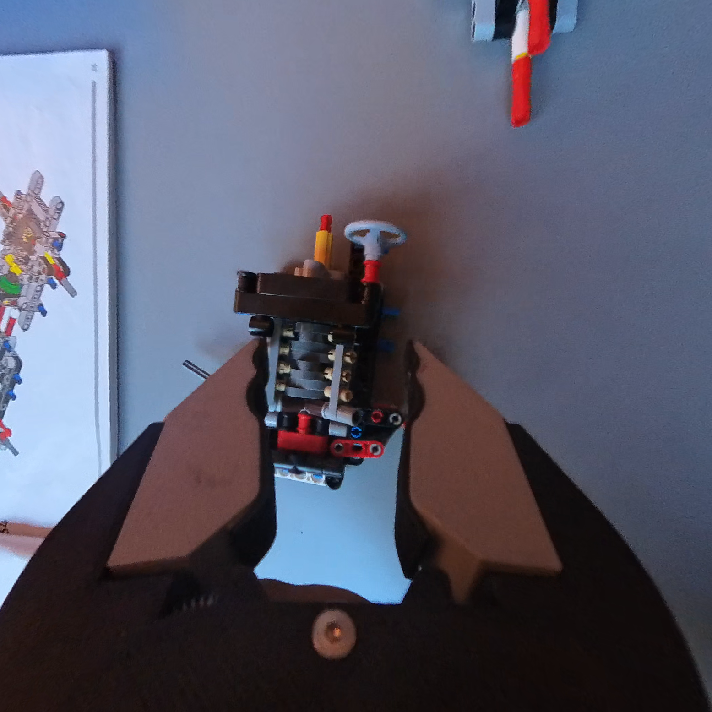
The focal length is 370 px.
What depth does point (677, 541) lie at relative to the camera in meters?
0.175

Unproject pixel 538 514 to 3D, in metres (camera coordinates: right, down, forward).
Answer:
(0.034, 0.030, 0.070)

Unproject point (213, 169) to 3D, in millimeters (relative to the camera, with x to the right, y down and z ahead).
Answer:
(-72, -92, 187)

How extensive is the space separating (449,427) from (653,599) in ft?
0.150

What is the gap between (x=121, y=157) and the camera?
0.628 ft

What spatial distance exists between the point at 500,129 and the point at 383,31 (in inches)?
2.73

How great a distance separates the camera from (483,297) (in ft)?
0.586

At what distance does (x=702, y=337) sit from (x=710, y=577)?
11.1cm

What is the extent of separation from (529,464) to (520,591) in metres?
0.030

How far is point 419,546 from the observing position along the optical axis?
7.0 centimetres

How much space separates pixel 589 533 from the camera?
0.067 meters

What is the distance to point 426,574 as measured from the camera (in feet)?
0.191

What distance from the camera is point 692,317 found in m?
0.171

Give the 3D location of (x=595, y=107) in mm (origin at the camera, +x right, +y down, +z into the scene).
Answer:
(102, -106, 172)

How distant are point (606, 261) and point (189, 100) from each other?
0.212 m

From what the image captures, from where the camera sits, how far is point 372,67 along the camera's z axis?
0.179 meters

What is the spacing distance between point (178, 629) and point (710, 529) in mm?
229

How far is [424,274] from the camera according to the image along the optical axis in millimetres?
180
